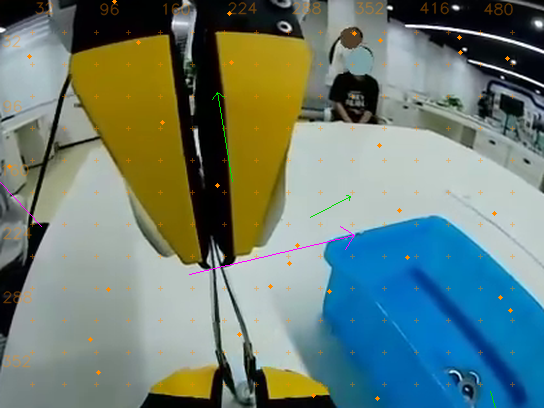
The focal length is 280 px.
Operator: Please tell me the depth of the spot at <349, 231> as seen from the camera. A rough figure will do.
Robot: It's 26 centimeters away.
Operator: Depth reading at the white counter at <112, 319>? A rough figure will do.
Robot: Depth: 15 centimeters.
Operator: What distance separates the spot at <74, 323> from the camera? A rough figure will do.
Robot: It's 14 centimeters away.
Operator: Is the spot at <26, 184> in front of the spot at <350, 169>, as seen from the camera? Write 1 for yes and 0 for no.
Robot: 0
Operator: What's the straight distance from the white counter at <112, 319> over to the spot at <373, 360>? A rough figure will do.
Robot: Somewhere around 17 centimeters.
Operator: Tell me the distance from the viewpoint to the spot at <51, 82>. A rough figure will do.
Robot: 282 centimeters or so.
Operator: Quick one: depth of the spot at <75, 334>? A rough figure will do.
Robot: That's 13 centimeters.
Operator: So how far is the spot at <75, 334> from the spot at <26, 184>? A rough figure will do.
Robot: I'd say 356 centimeters.
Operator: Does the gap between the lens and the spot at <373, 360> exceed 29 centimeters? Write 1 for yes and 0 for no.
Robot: 0
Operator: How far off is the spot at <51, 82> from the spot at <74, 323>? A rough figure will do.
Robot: Somewhere around 456 centimeters.
